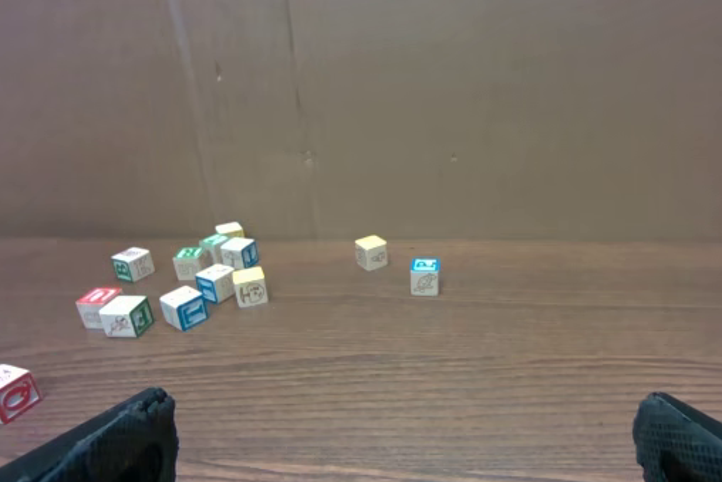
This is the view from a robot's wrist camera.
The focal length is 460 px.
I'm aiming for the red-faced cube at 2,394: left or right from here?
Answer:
left
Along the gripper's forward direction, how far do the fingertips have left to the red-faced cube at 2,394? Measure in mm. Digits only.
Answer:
189
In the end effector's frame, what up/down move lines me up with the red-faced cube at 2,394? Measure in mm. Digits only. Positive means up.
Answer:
-171
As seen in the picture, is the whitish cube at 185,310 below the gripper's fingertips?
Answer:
no
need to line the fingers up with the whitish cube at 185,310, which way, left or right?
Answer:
left
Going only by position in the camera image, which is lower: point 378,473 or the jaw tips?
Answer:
point 378,473
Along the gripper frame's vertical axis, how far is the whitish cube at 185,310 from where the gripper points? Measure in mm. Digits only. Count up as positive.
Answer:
-173
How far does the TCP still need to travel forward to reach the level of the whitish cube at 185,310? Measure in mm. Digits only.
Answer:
308
